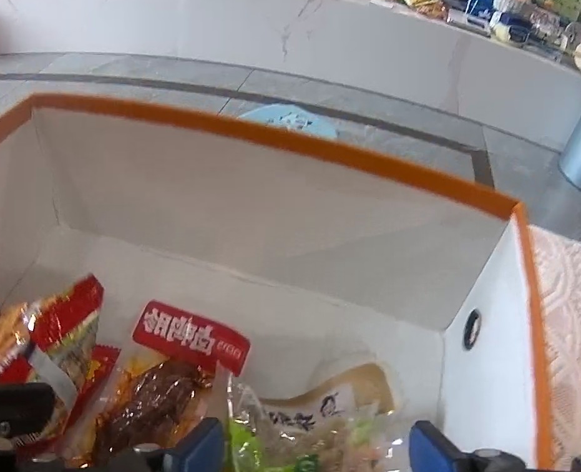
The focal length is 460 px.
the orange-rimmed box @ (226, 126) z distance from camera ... 9.3 inches
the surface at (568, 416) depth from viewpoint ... 10.1 inches
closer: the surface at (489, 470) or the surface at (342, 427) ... the surface at (489, 470)
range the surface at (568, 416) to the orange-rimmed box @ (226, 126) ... 11.0 inches
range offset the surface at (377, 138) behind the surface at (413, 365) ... 40.8 inches
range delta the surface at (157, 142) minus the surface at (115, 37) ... -51.4 inches
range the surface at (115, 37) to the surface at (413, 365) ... 66.9 inches
